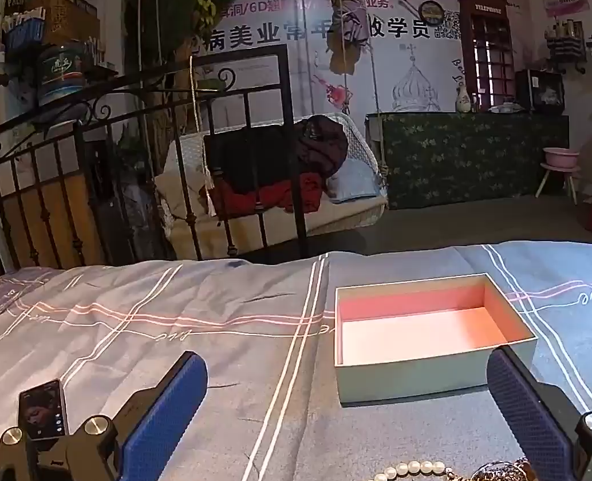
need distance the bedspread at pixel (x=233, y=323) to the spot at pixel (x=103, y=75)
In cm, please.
Approximately 237 centimetres.
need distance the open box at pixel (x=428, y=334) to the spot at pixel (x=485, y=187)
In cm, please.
Approximately 263 centimetres.
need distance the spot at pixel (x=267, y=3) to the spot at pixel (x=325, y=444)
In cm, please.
Approximately 303 centimetres.
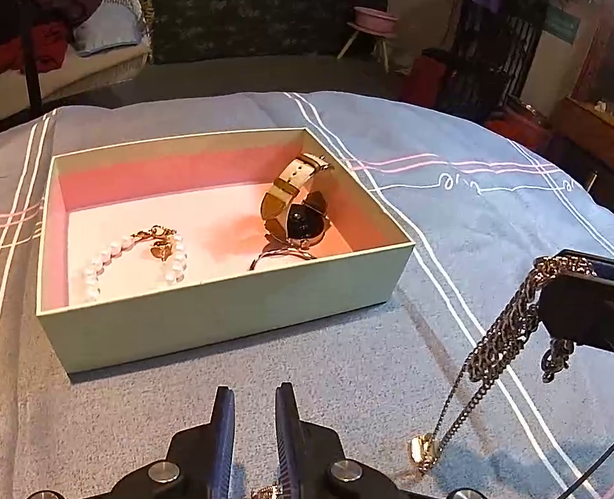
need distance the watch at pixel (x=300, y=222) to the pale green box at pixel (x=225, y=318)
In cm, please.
Approximately 11 centimetres.
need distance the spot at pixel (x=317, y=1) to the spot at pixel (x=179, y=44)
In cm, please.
Approximately 107 centimetres.
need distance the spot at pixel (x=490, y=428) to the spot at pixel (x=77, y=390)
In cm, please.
Approximately 22 centimetres.
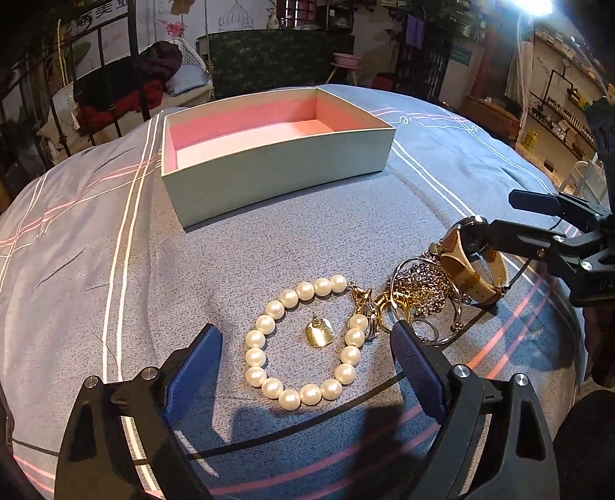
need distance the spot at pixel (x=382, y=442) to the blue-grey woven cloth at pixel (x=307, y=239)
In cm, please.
Approximately 13 centimetres.
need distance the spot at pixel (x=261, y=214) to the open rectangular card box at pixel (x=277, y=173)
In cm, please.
Approximately 3 centimetres.
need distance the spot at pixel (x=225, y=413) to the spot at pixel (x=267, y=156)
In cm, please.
Approximately 16 centimetres.
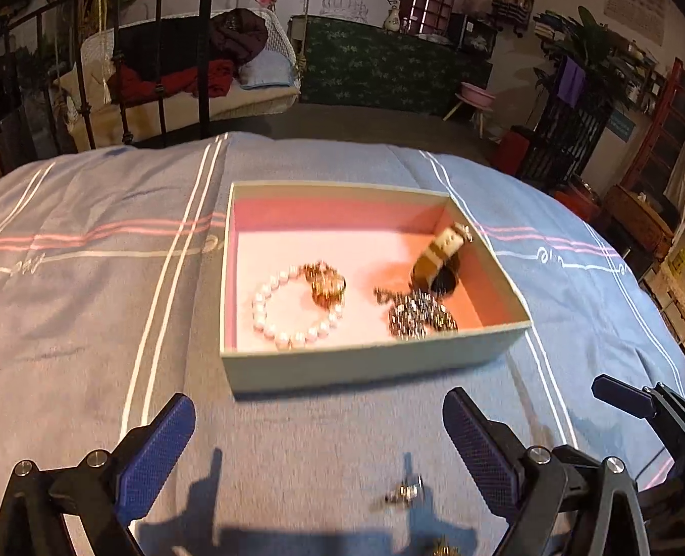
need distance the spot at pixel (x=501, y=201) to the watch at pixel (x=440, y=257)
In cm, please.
Approximately 26 centimetres.
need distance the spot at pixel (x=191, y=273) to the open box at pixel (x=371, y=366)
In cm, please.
Approximately 16 centimetres.
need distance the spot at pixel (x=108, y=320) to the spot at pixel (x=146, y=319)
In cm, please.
Approximately 4 centimetres.
